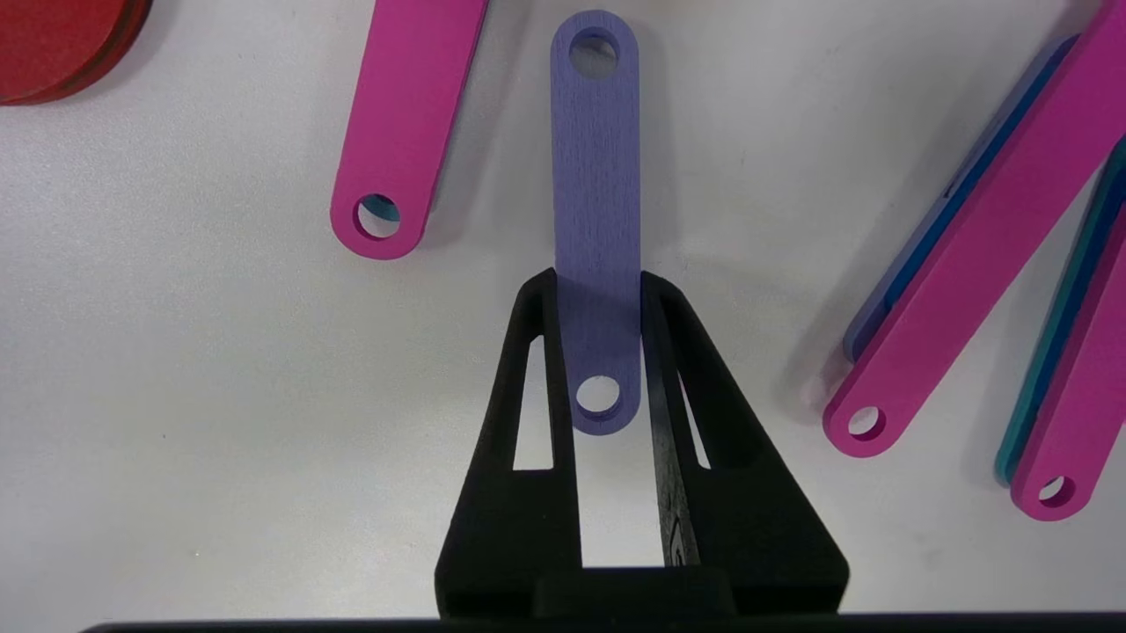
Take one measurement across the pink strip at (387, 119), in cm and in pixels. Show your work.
Physical span ≈ 2.1 cm
Opposite edges: (351, 111), (450, 134)
Span in the image = √((450 − 351)² + (134 − 111)²) = 102 px
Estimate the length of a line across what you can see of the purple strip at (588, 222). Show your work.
Physical span ≈ 1.7 cm
Opposite edges: (554, 223), (640, 222)
Span in the image = √((640 − 554)² + (223 − 222)²) = 86 px
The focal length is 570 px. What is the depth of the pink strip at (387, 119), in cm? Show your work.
Distance from the camera = focal length × physical span ÷ span in the image = 570 × 2.1 ÷ 102 = 11.7 cm
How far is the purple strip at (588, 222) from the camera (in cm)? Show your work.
Distance from the camera = focal length × physical span ÷ span in the image = 570 × 1.7 ÷ 86 = 11.3 cm
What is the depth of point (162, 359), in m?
0.136
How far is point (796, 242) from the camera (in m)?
0.137
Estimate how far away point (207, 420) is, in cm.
14.1
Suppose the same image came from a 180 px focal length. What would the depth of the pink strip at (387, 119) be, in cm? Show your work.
Distance from the camera = focal length × physical span ÷ span in the image = 180 × 2.1 ÷ 102 = 3.7 cm
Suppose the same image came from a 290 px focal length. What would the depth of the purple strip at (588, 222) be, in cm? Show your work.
Distance from the camera = focal length × physical span ÷ span in the image = 290 × 1.7 ÷ 86 = 5.7 cm
